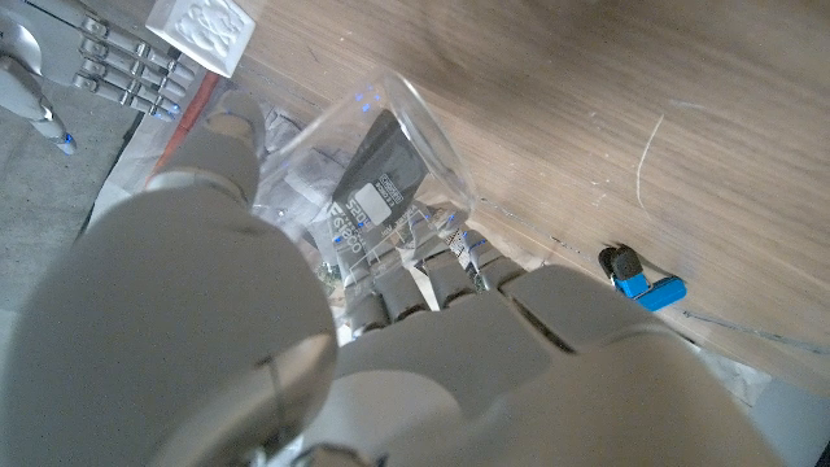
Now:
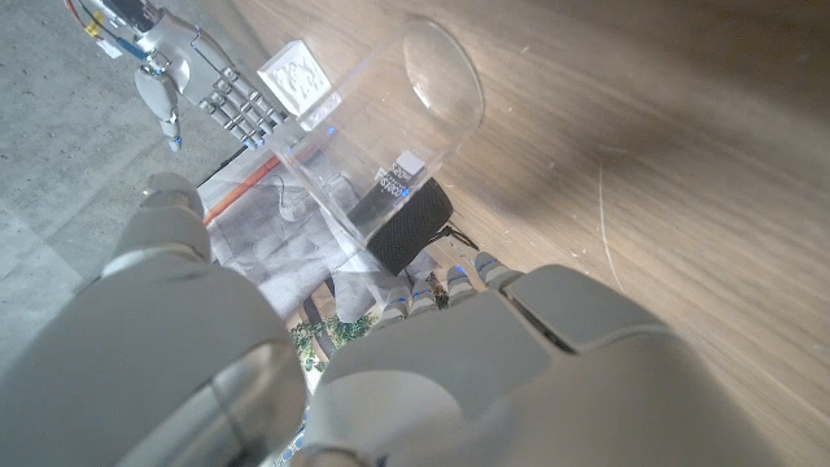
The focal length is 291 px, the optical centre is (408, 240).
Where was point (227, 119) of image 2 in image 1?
[120, 92]
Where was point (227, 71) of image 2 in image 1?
[90, 25]
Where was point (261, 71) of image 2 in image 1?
[154, 26]
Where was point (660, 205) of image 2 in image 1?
[725, 150]
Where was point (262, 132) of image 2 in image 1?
[173, 96]
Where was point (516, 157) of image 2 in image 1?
[543, 105]
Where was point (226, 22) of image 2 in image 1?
out of view
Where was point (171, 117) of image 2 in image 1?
[45, 113]
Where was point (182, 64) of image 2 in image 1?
[19, 31]
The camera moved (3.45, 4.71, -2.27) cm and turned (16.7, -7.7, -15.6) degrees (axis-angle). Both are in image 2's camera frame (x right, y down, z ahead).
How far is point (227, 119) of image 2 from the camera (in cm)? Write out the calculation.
In image 1: (120, 92)
Lens distortion: small, but non-square pixels can throw off triangulation
Depth: about 49.3 cm
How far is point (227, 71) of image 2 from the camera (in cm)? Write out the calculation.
In image 1: (90, 25)
Lens distortion: small, but non-square pixels can throw off triangulation
Depth: about 45.1 cm
